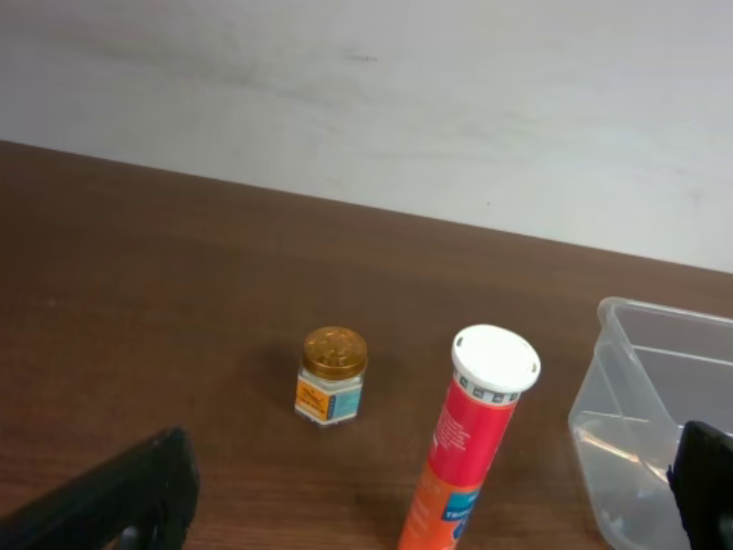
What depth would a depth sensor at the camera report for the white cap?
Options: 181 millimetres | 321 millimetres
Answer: 181 millimetres
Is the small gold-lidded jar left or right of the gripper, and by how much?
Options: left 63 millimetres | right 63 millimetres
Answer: left 63 millimetres
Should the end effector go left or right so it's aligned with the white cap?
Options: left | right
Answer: right
